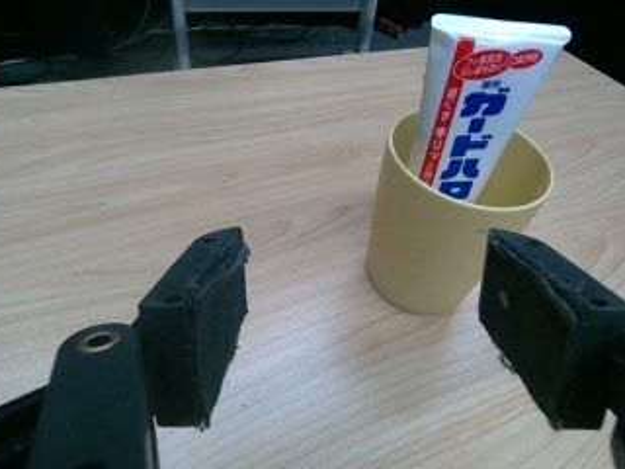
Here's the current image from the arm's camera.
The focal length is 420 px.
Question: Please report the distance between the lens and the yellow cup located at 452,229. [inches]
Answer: 7.9

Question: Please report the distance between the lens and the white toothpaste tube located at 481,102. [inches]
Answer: 7.7

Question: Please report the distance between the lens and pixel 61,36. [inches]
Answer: 55.8

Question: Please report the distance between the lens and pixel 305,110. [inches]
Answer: 16.1

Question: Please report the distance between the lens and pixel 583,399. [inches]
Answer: 2.7

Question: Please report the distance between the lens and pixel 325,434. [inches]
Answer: 8.3

